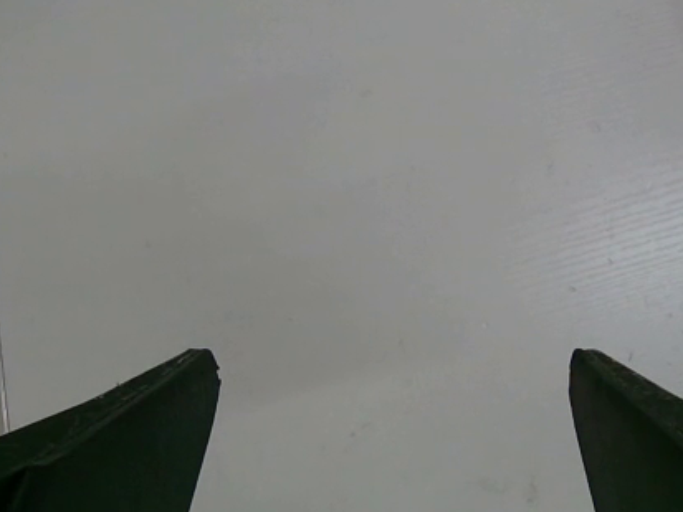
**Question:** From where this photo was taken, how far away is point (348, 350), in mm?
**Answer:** roughly 349 mm

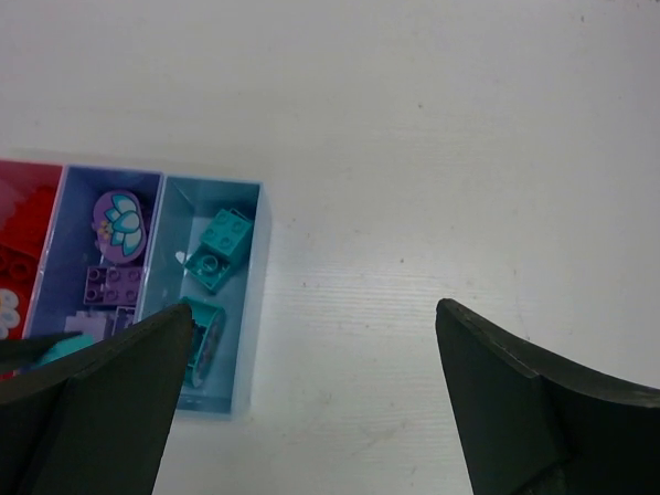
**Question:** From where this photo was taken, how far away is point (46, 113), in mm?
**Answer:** roughly 412 mm

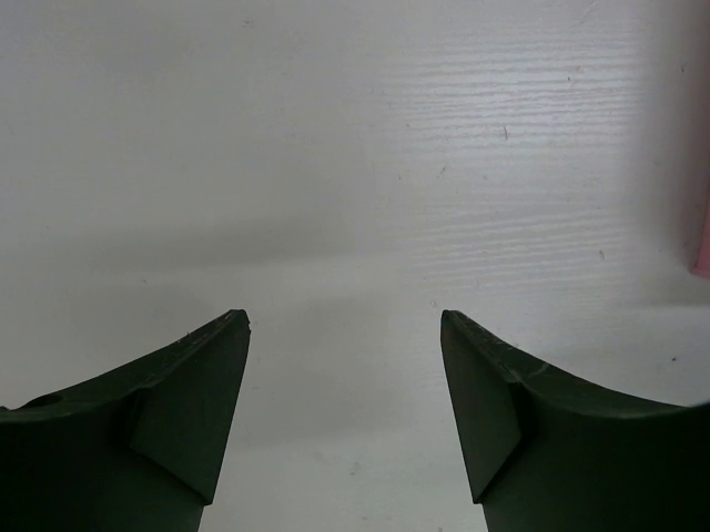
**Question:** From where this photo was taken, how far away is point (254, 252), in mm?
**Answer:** roughly 224 mm

